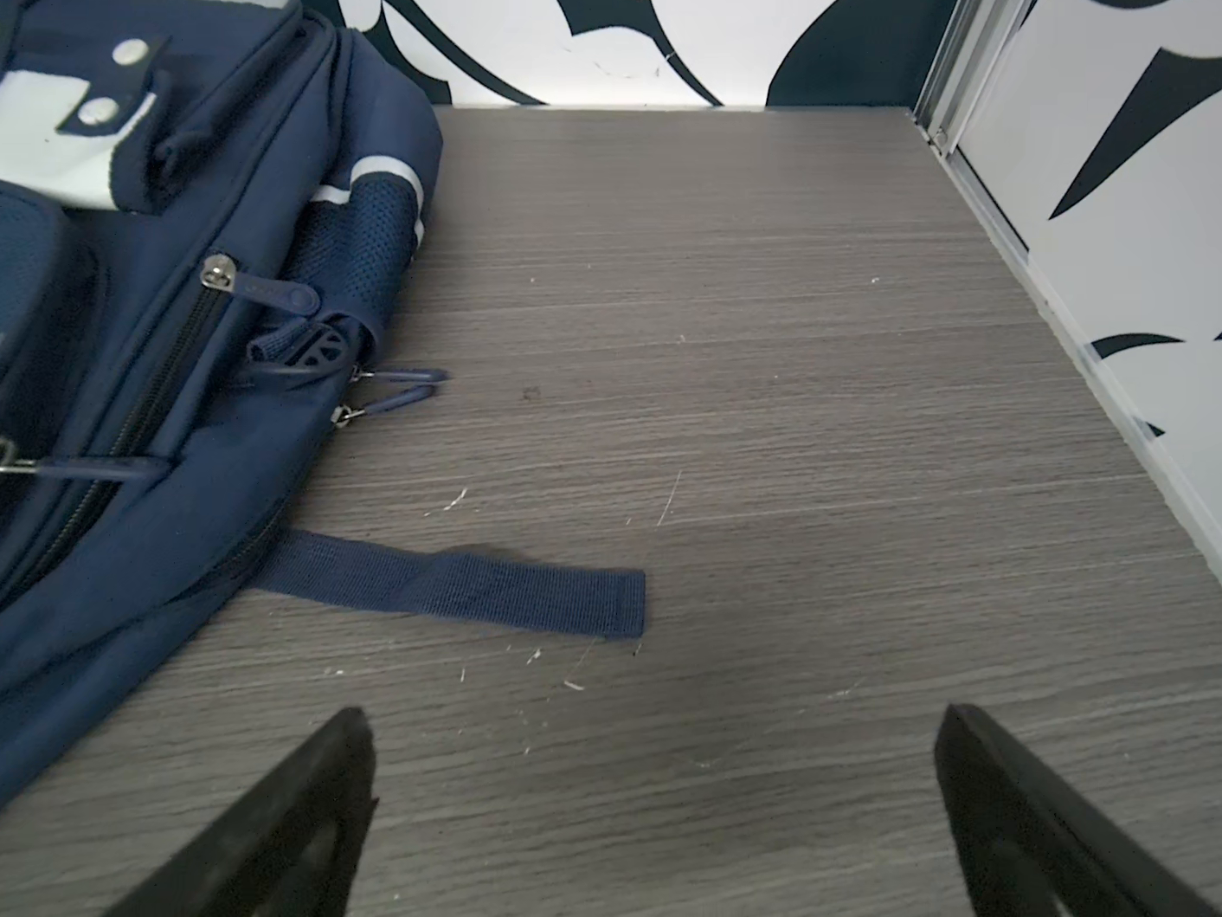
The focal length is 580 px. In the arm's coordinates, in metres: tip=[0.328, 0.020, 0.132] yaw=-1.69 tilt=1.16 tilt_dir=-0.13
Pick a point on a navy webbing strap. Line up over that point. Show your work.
Navy webbing strap: at (465, 586)
Spot straight below the gripper: (669, 823)
Error right in the image ≈ -0.079 m
Error up in the image ≈ 0.068 m
Image right, in the arm's axes = (cos(yaw), sin(yaw)) = (cos(-1.69), sin(-1.69)) = (-0.119, -0.993)
Image up, in the arm's axes = (-sin(yaw), cos(yaw)) = (0.993, -0.119)
Move = error right · image right + error up · image up = -0.079 · (-0.119, -0.993) + 0.068 · (0.993, -0.119) = (0.077, 0.070) m
Goal = tip + move = (0.328, 0.020) + (0.077, 0.070) = (0.405, 0.090) m
Distance to move = √(0.077² + 0.070²) = 0.104 m
Already lined up (within 0.02 m)? 0.104 ≥ 0.02, so no
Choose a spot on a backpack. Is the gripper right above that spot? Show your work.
Backpack: at (153, 161)
Spot straight below the gripper: (669, 823)
Error right in the image ≈ -0.207 m
Error up in the image ≈ 0.189 m
Image right, in the arm's axes = (cos(yaw), sin(yaw)) = (cos(-1.69), sin(-1.69)) = (-0.119, -0.993)
Image up, in the arm's axes = (-sin(yaw), cos(yaw)) = (0.993, -0.119)
Move = error right · image right + error up · image up = -0.207 · (-0.119, -0.993) + 0.189 · (0.993, -0.119) = (0.212, 0.183) m
Goal = tip + move = (0.328, 0.020) + (0.212, 0.183) = (0.540, 0.203) m
Distance to move = √(0.212² + 0.183²) = 0.280 m
Lined up (within 0.02 m)? 0.280 ≥ 0.02, so no
